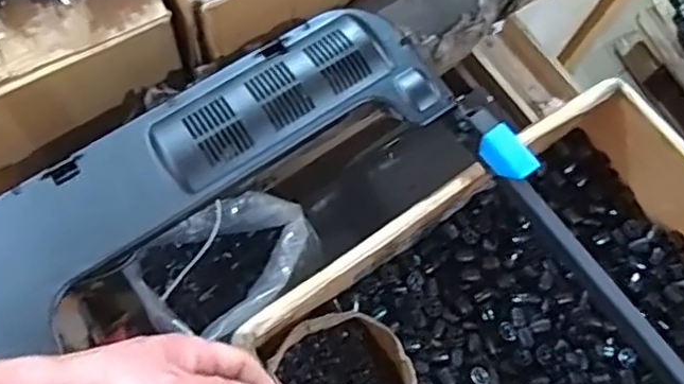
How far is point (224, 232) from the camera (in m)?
0.65
